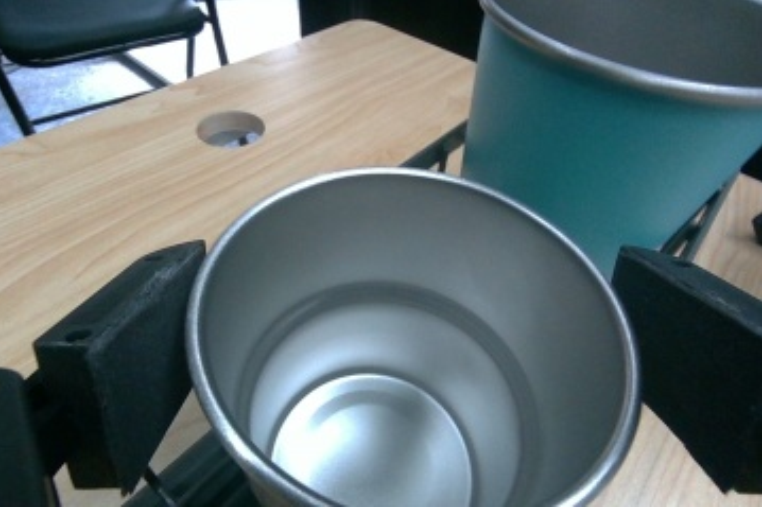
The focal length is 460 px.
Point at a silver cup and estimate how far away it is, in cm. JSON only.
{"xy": [414, 348], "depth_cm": 12.4}
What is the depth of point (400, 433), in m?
0.120
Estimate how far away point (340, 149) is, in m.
0.338
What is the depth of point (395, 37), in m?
0.487
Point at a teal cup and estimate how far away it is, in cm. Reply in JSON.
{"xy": [616, 134], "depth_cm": 9.8}
